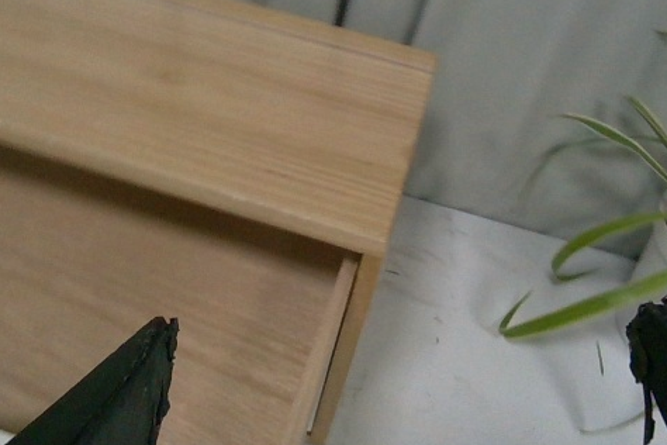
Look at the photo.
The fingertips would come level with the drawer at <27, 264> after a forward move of 18.5cm.
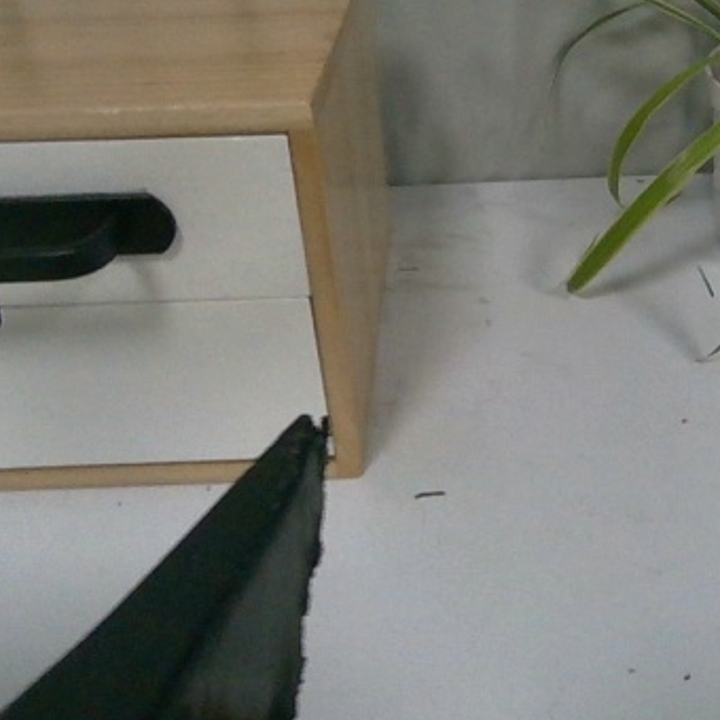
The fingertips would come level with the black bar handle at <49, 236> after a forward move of 20.7cm.
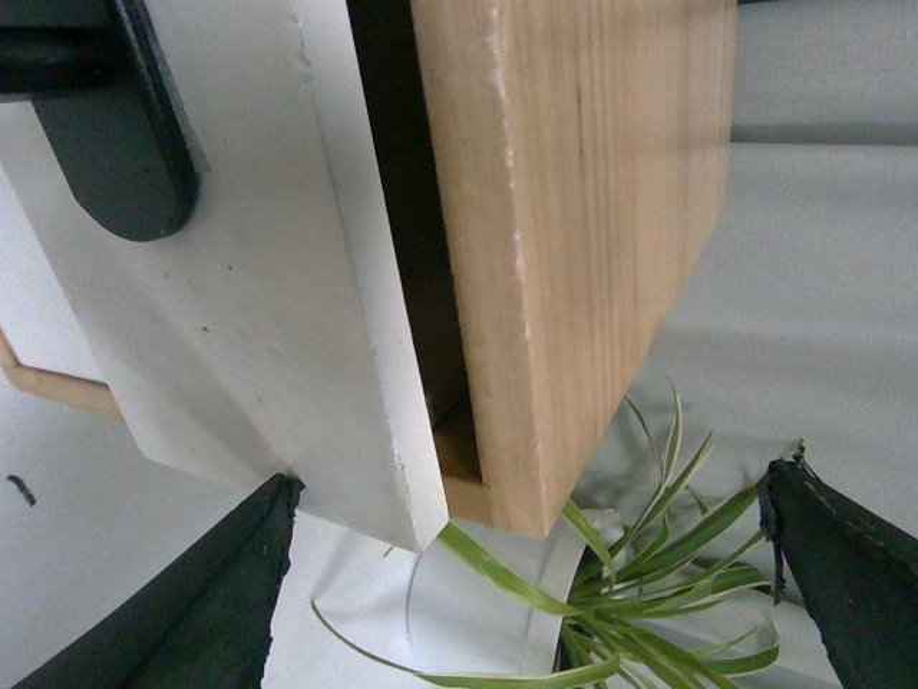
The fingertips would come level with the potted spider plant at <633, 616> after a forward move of 18.5cm.
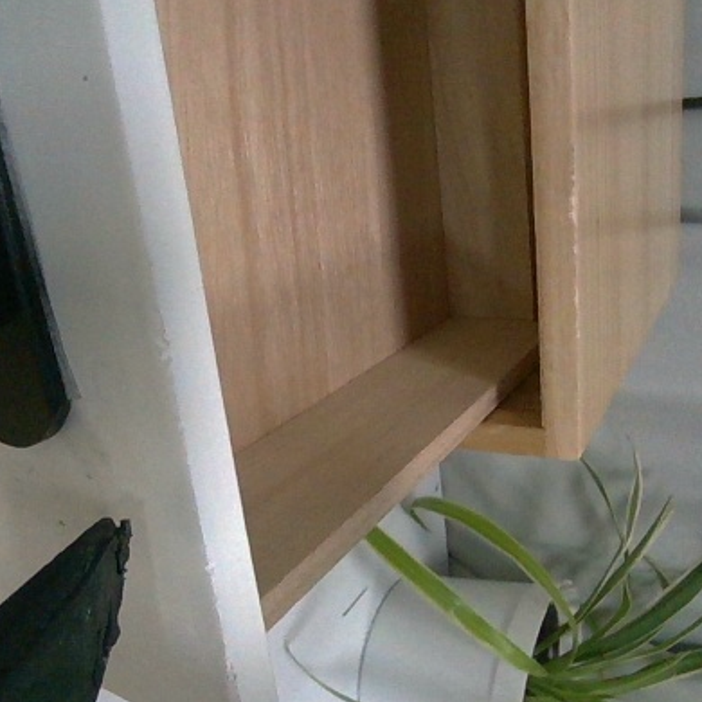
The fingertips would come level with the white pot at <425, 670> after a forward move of 25.2cm.
